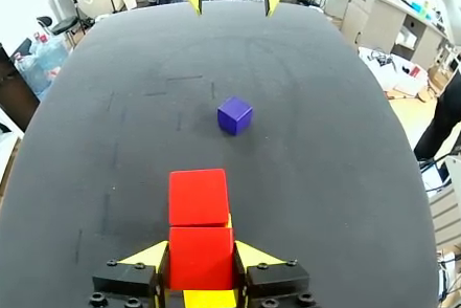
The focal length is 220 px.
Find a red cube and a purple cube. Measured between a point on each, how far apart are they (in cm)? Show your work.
Red cube: at (201, 250), depth ≈ 9.6 cm
Purple cube: at (235, 113), depth ≈ 25.4 cm
Difference in the image plane ≈ 10.6 cm
Depth difference = 25.4 - 9.6 = 15.8 cm
Distance = sqrt(difference in the image plane^2 + depth difference^2) = sqrt(10.6^2 + 15.8^2) = 19.0 cm
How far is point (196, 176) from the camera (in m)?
0.117
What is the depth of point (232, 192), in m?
0.238
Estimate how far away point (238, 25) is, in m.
0.419
